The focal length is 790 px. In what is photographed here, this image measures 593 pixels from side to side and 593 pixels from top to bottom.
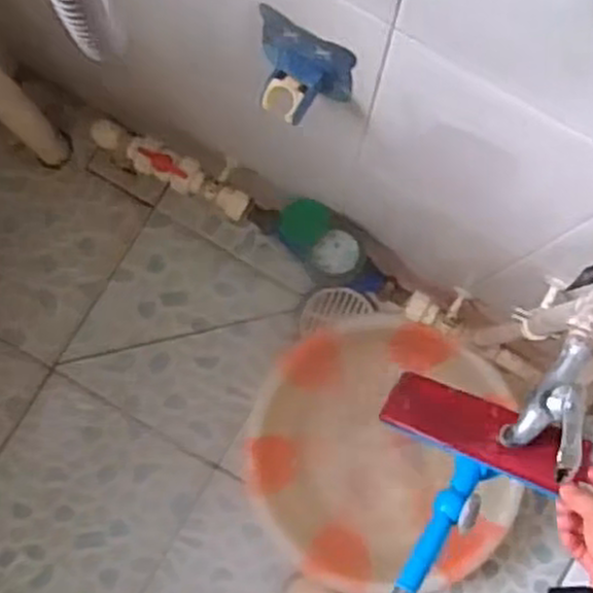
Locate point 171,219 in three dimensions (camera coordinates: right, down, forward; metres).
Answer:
(-0.203, -0.125, 1.286)

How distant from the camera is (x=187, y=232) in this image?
1.259 metres

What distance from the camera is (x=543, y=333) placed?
2.634 ft

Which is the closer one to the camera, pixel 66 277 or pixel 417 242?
pixel 417 242

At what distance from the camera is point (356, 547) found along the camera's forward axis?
1.169m

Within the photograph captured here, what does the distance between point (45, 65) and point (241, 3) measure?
706 millimetres

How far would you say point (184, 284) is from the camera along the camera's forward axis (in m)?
1.249

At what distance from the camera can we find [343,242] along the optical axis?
105.9 centimetres

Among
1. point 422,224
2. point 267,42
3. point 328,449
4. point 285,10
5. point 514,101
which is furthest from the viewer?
point 328,449

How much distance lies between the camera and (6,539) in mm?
1216

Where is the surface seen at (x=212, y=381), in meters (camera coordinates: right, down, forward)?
(-0.135, 0.137, 1.273)

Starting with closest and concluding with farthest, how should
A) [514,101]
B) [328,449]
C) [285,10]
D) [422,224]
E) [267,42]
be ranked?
[514,101] → [285,10] → [267,42] → [422,224] → [328,449]

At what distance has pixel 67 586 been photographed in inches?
47.78

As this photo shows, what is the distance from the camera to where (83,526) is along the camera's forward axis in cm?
122.9

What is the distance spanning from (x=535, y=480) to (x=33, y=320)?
85.7 centimetres

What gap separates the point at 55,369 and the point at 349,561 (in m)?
0.539

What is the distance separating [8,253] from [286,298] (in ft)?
1.509

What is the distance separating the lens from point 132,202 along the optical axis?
1.270 meters

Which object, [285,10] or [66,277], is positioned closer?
[285,10]

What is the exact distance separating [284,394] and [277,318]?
199 millimetres

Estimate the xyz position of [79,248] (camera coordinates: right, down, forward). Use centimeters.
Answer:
(-33.9, -7.5, 124.3)

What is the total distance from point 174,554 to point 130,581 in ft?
0.253

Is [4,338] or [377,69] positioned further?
[4,338]
